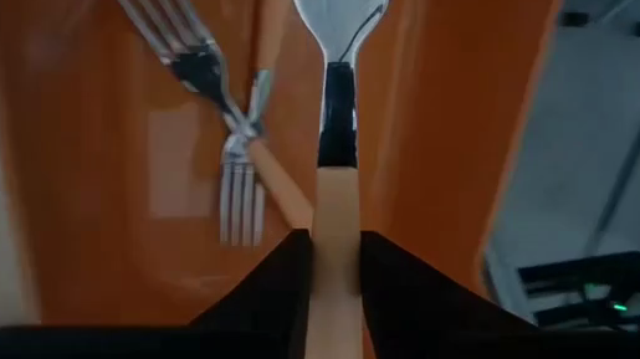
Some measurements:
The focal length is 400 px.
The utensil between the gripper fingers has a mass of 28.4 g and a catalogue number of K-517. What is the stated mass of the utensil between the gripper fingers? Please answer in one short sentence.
The stated mass of the utensil is 28.4 g.
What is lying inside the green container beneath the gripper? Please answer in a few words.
The container is orange; it holds forks.
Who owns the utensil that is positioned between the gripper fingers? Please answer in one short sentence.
The owner of the utensil cannot be determined from the photo.
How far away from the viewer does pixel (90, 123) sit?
approx. 18.3 centimeters
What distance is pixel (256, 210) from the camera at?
approx. 23.5 centimeters
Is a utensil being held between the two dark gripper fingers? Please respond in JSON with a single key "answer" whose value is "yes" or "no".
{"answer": "yes"}
